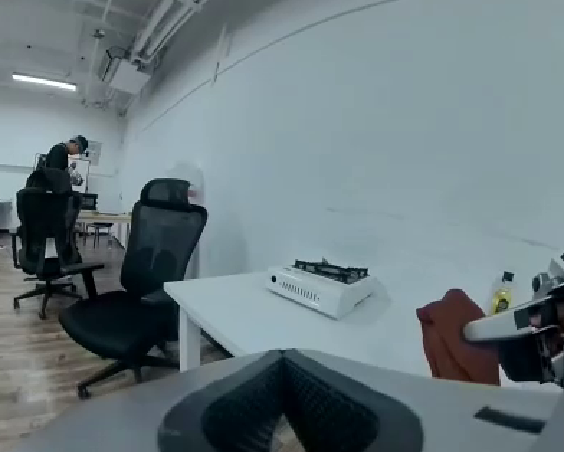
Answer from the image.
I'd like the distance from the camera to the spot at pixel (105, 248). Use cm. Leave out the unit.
371.3
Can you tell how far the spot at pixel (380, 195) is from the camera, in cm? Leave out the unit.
80.1
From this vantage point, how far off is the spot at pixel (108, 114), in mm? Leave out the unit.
3772
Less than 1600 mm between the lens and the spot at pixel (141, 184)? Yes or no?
no
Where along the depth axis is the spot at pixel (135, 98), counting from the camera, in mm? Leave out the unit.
3641
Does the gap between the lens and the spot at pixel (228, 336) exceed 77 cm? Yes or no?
no
